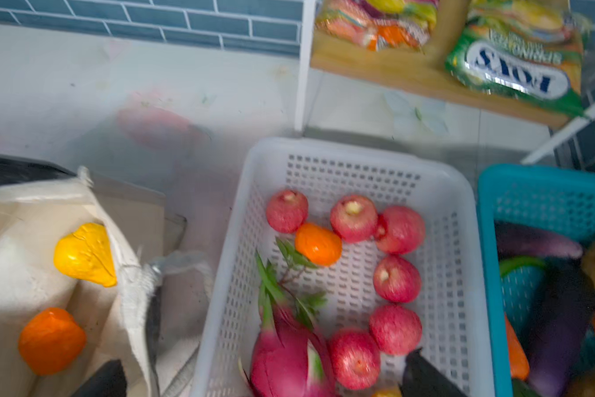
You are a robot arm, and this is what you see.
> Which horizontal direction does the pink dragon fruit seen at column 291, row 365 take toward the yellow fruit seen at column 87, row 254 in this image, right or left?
left
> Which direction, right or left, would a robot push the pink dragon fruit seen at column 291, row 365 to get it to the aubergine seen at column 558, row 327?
right
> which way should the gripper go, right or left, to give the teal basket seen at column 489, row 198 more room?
left
